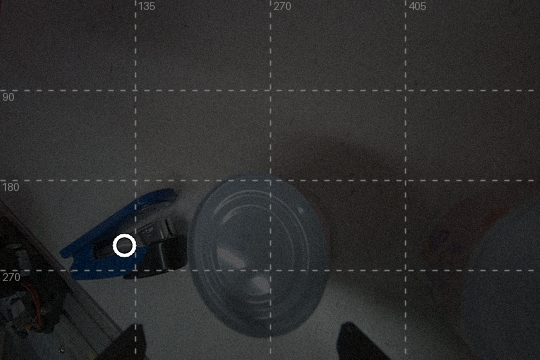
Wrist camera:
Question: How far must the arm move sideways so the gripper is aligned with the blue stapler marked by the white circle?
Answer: Left by 104 mm.

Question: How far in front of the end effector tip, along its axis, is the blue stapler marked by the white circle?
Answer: ~113 mm.

